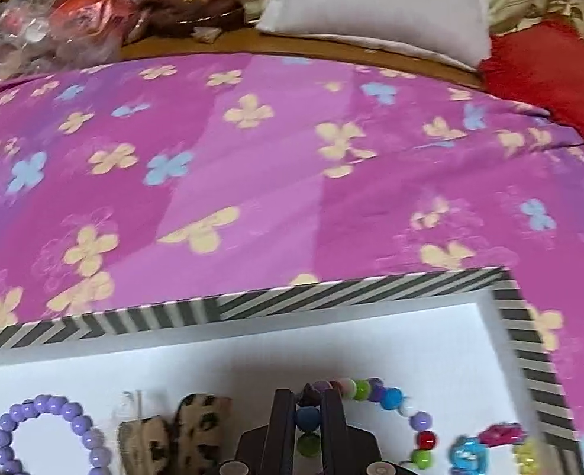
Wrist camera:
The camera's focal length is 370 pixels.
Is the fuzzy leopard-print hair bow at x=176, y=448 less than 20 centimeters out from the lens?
Yes.
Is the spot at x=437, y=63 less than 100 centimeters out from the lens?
Yes.
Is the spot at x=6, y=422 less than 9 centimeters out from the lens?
No.
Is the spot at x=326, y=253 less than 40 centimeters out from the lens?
Yes.
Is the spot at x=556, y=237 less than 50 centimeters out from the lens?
Yes.
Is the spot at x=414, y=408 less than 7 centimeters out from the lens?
No.
